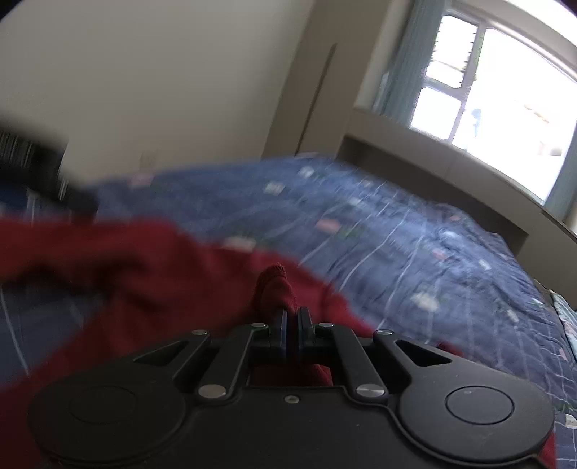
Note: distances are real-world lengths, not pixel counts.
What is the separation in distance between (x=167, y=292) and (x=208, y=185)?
298 mm

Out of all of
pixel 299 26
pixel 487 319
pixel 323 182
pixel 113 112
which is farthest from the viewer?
pixel 299 26

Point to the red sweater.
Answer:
(274, 289)

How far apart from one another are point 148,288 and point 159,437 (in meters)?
0.206

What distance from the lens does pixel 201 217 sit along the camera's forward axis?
374mm

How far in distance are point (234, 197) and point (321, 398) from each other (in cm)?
44.4

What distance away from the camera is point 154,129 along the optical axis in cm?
109.1

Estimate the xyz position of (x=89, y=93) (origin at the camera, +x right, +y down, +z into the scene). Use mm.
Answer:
(-803, -610, 703)

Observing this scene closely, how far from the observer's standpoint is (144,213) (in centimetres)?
32.7

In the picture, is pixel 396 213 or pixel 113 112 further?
pixel 113 112

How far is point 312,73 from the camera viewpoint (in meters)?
1.546

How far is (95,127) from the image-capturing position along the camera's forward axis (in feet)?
2.675

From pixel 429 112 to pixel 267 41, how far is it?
1346 millimetres

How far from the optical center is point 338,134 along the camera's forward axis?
162.1 cm

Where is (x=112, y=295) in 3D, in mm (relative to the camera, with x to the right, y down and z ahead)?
(-158, 42, 196)

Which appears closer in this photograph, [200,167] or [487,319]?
[487,319]

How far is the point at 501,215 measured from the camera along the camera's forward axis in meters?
1.261

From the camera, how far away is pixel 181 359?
0.227 ft
